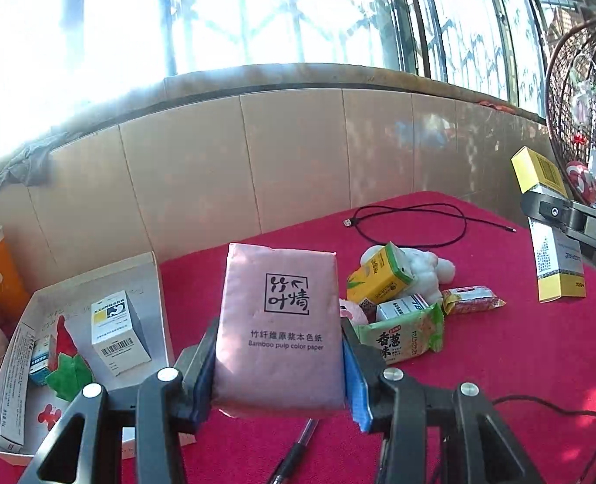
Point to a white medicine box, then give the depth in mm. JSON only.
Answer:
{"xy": [120, 332], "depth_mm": 208}

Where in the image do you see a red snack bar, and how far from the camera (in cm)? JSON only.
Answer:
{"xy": [473, 300], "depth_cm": 24.8}

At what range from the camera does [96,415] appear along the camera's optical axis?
47 mm

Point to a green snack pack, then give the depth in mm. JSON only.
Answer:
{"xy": [401, 337], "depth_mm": 216}

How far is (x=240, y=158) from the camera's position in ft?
1.389

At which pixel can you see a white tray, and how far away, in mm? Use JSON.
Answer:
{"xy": [144, 271], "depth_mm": 377}

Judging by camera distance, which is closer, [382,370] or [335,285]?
[382,370]

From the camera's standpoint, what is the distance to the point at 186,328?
28.7cm

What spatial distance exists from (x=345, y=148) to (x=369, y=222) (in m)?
0.151

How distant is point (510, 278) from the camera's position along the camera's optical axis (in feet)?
0.961

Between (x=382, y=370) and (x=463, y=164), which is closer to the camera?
(x=382, y=370)

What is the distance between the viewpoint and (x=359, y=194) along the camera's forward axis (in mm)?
552

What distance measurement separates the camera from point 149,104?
0.350m

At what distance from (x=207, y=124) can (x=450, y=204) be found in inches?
20.18

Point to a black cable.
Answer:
(414,223)

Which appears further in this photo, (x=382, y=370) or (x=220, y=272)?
(x=220, y=272)

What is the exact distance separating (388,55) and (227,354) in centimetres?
88.8

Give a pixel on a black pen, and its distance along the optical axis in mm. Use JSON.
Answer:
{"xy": [287, 467], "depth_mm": 140}

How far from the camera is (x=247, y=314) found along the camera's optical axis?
0.322 ft

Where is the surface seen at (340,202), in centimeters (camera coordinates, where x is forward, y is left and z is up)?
(53.9, -8.6, 8.1)

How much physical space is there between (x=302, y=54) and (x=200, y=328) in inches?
27.04

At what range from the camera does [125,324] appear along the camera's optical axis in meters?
0.219

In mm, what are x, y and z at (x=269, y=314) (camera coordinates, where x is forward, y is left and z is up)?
(99, 11, -27)
